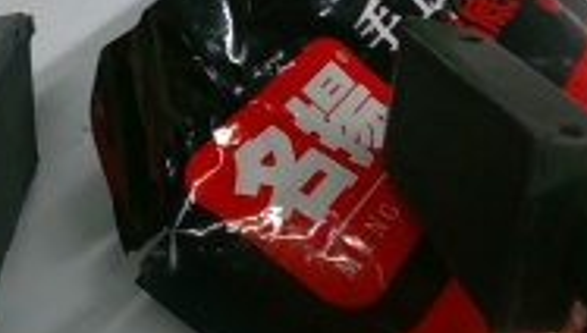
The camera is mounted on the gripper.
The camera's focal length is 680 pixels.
Assess if the point at [450, 322] is at a larger distance from the camera than the point at [506, 193]. Write 1 for yes and 0 for no.
Answer: 1
Find the distance between the point at [224, 284] and the camera. Answer in mm.
Answer: 93 mm
Between the point at [221, 61] and the point at [450, 322], what's the distance? Answer in mm.
Answer: 48 mm
